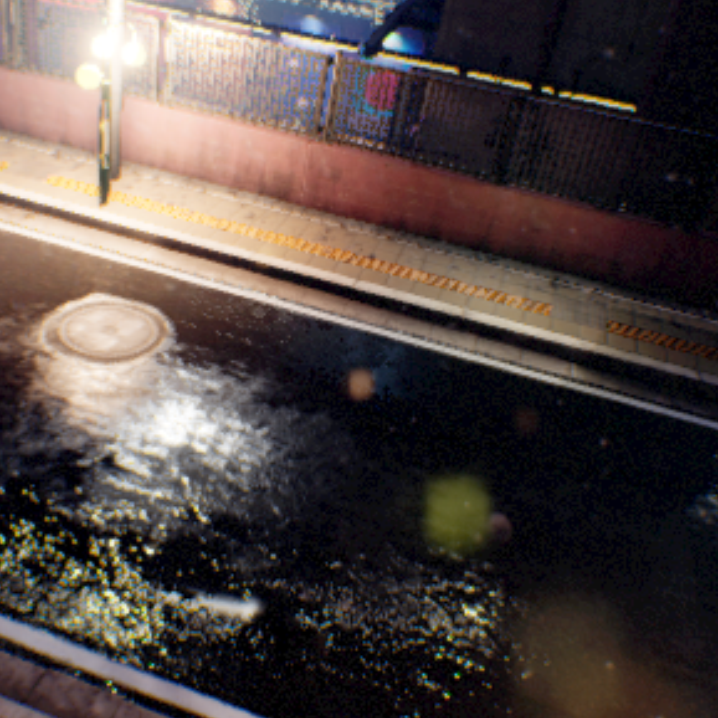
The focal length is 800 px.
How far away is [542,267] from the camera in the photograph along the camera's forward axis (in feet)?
36.9

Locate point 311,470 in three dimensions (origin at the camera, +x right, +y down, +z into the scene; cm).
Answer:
(-45, 99, 724)

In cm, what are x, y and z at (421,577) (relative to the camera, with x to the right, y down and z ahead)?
(46, 170, 644)

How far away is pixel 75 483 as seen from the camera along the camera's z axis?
6567 mm

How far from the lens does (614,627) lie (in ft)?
21.0

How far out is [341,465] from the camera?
737 cm

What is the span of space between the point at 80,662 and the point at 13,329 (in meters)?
4.18

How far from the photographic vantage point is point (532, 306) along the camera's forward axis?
1023 cm

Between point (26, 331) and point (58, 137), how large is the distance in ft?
16.8

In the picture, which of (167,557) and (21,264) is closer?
(167,557)

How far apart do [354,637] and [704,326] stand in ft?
22.9

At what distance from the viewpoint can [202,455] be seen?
281 inches

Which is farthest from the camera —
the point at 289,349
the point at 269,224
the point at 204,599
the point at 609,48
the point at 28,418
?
the point at 609,48

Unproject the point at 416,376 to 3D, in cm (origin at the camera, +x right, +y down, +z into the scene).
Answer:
(60, 16, 883)

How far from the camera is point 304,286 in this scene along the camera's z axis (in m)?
10.0

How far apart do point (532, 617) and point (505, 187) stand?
6.29 metres

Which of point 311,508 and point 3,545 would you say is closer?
point 3,545

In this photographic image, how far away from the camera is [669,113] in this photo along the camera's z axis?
11.4 meters

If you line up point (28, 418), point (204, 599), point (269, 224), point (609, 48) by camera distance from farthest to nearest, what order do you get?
point (609, 48), point (269, 224), point (28, 418), point (204, 599)

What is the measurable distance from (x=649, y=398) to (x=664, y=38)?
5474mm

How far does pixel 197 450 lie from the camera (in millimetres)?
7175

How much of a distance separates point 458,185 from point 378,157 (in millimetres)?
1177
